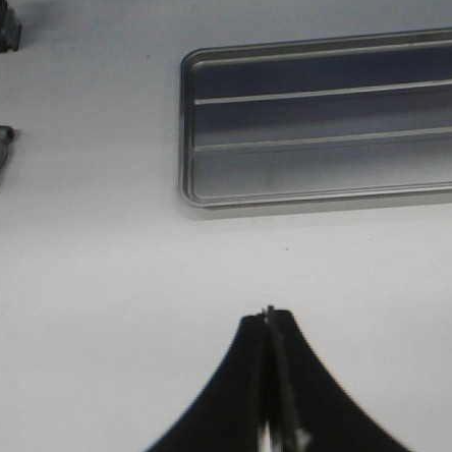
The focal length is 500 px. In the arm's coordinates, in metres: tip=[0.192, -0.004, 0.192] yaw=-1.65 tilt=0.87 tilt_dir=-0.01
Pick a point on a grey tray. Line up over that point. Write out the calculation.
Grey tray: at (385, 114)
Going straight down, the gripper lands at: (300, 435)
Gap right in the picture ~ 0.075 m
Gap up in the picture ~ 0.217 m
Picture right, in the arm's axes = (cos(yaw), sin(yaw)) = (cos(-1.65), sin(-1.65)) = (-0.079, -0.997)
Picture up, in the arm's axes = (-sin(yaw), cos(yaw)) = (0.997, -0.079)
Move = gap right * picture right + gap up * picture up = 0.075 * (-0.079, -0.997) + 0.217 * (0.997, -0.079) = (0.210, -0.092) m
Target = tip + move = (0.192, -0.004) + (0.210, -0.092) = (0.402, -0.096) m
Length of the move = sqrt(0.210**2 + (-0.092)**2) = 0.229 m
Lined up already (within 0.02 m)? 0.229 >= 0.02, so no
